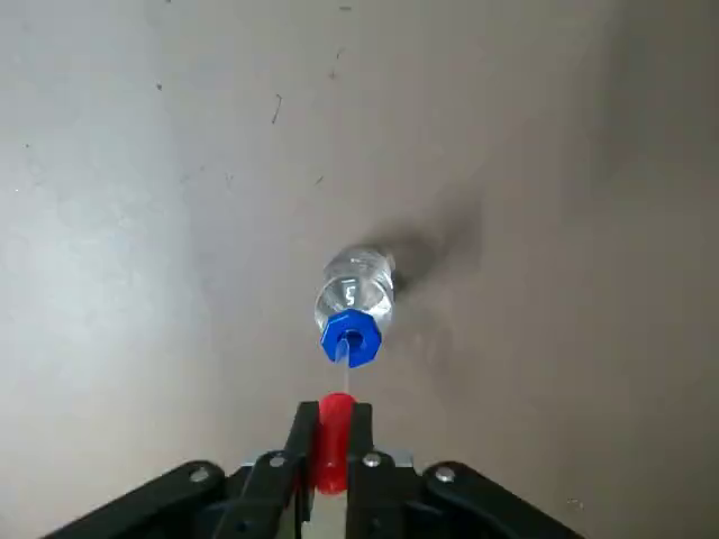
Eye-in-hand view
(1) Check whether the red dropper bulb at pixel (333,445) lies at a greater depth than the point at (342,356). Yes or no?
Solution: no
(2) The blue-collared bottle at pixel (354,294) — depth? [meters] Number only.
Solution: 0.288
(3) what is distance of the point at (401,201) to the camera
[meters] Number only.
Solution: 0.336
